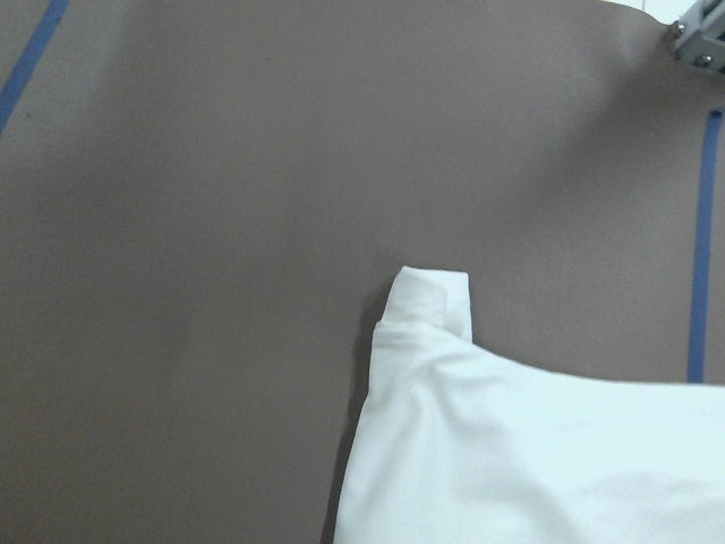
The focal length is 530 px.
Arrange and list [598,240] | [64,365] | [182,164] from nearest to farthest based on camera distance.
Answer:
[64,365] → [182,164] → [598,240]

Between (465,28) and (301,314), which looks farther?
(465,28)

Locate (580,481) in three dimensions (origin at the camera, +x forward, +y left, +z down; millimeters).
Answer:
(259, -107, 101)

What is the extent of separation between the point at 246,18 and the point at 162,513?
268mm

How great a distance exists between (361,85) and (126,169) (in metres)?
0.138

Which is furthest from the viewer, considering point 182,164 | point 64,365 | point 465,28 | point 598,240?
point 465,28

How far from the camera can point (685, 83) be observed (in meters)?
0.340

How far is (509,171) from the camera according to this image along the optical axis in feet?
0.998

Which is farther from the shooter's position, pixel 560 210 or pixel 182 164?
pixel 560 210

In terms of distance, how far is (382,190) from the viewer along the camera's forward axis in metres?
0.290

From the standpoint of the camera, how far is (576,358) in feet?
0.917

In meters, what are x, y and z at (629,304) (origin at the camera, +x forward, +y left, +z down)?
(0.292, -0.148, 0.016)

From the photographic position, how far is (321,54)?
1.012 feet

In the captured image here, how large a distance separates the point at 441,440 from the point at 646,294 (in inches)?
5.71

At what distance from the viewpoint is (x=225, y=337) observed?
257mm

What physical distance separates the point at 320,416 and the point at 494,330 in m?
0.101

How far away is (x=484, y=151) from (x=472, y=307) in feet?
0.307

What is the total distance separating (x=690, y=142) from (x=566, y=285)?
133 mm

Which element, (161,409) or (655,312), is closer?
(161,409)

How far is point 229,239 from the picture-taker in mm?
271

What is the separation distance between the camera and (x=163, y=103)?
0.940 ft

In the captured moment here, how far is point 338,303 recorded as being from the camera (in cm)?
26.9

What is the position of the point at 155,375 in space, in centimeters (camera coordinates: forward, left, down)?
(24.8, 9.7, 4.7)
